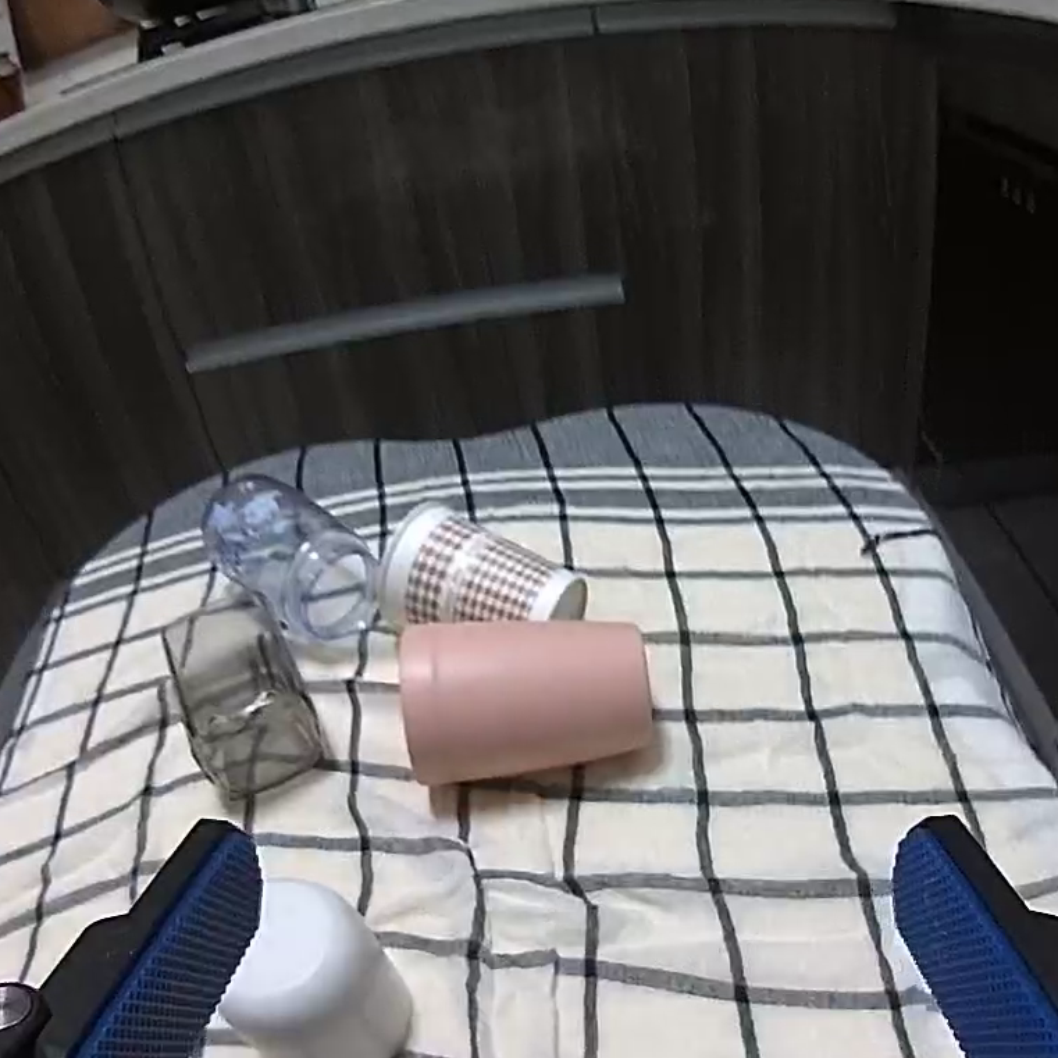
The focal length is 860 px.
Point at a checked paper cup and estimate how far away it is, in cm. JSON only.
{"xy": [481, 584], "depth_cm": 42.2}
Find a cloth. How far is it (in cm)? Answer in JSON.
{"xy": [634, 1029], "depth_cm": 29.0}
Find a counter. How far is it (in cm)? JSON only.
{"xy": [704, 0], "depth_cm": 78.5}
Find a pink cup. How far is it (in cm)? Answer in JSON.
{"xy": [526, 702], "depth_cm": 35.8}
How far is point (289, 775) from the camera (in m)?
0.396
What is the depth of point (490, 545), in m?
0.435
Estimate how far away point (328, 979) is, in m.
0.255
